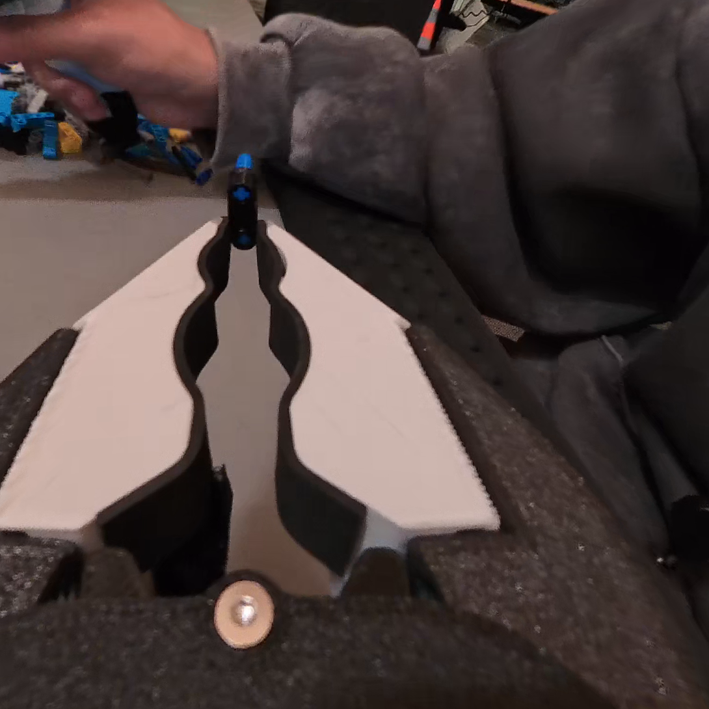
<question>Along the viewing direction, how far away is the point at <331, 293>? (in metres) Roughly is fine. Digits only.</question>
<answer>0.10</answer>
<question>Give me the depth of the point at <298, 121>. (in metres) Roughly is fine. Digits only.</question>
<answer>0.30</answer>
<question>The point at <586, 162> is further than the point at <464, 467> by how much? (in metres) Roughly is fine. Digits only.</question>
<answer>0.25</answer>
